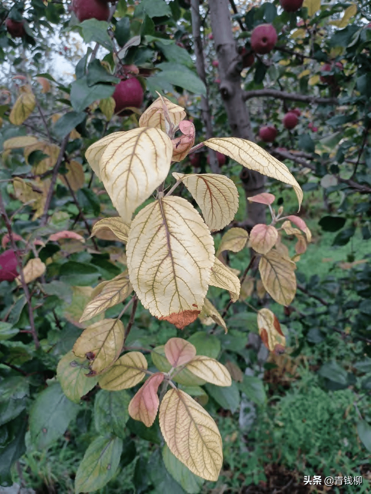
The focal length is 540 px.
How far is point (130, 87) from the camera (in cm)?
77.7
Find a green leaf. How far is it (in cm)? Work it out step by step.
Location: (50, 416)
Endpoints: (38, 449), (59, 384)
Span in the image = sqrt((59 - 38)^2 + (449 - 384)^2) = 68 px
True span ≈ 7.6 cm
Depth = focal length * true span / span in the image = 540 * 7.6 / 68 = 60.4 cm
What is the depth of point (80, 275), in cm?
71.3
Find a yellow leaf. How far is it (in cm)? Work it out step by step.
Location: (170, 259)
Endpoints: (164, 198), (177, 327)
Span in the image = sqrt((177 - 164)^2 + (327 - 198)^2) = 130 px
True span ≈ 9.5 cm
Depth = focal length * true span / span in the image = 540 * 9.5 / 130 = 39.5 cm
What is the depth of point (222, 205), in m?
0.467
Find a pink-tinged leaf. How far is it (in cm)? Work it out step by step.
Location: (146, 400)
Endpoints: (139, 420), (157, 372)
Span in the image = sqrt((157 - 139)^2 + (420 - 372)^2) = 51 px
True span ≈ 4.7 cm
Depth = focal length * true span / span in the image = 540 * 4.7 / 51 = 49.8 cm
